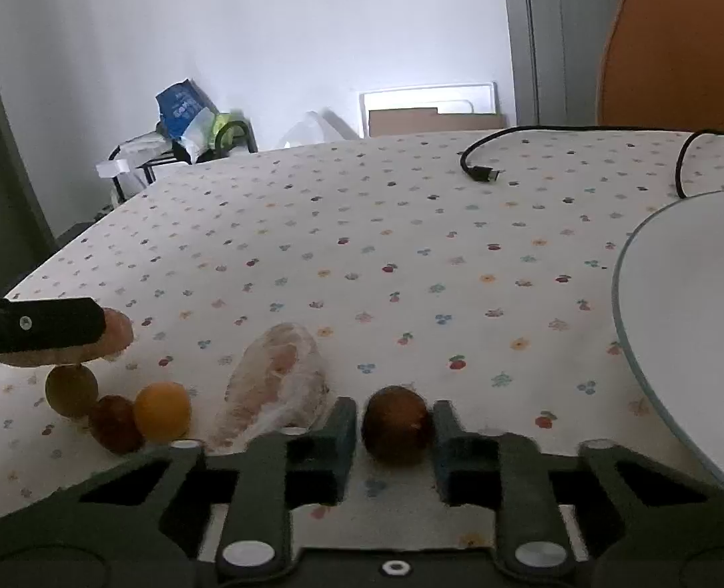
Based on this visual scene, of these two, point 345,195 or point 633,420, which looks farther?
point 345,195

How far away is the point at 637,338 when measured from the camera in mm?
133

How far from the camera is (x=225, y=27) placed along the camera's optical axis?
5.265 feet

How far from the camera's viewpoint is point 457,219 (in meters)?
0.29

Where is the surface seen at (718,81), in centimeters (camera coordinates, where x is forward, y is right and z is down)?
(44.4, 42.2, -25.8)

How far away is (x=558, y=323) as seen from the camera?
19.7 cm

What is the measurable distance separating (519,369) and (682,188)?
0.19 metres

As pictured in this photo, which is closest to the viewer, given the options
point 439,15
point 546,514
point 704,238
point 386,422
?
point 546,514

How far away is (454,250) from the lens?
0.857ft

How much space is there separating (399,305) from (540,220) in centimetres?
10.5

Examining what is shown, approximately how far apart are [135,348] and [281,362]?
112 mm

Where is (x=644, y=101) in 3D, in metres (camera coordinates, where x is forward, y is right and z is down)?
(0.460, 0.310, -0.217)

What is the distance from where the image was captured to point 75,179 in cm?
226.0

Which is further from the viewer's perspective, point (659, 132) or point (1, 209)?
point (1, 209)

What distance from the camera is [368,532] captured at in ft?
0.46

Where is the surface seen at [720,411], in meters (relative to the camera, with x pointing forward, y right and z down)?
(0.132, 0.119, 0.040)

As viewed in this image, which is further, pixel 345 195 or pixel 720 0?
pixel 720 0

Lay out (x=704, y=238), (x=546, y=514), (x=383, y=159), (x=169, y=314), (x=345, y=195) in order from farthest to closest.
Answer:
(x=383, y=159)
(x=345, y=195)
(x=169, y=314)
(x=704, y=238)
(x=546, y=514)

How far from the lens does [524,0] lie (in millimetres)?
1251

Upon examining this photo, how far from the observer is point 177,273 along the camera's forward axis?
0.31m

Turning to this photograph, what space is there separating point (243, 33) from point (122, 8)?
2.064 feet

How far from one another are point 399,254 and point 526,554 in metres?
0.22

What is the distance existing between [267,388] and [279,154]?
35.3 centimetres
